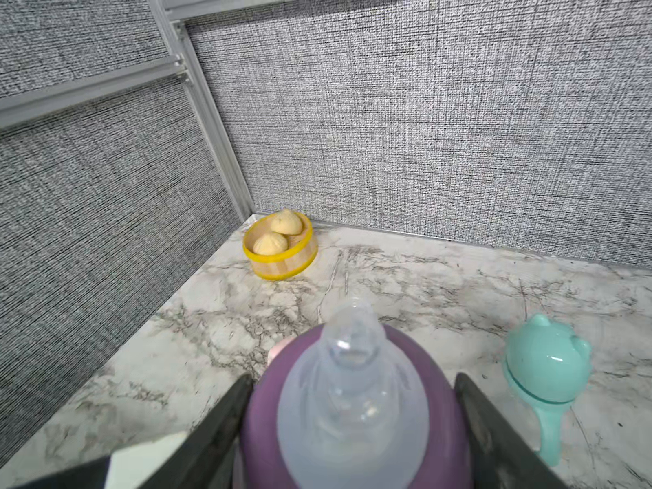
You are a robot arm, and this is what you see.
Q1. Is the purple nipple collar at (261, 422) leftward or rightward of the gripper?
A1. left

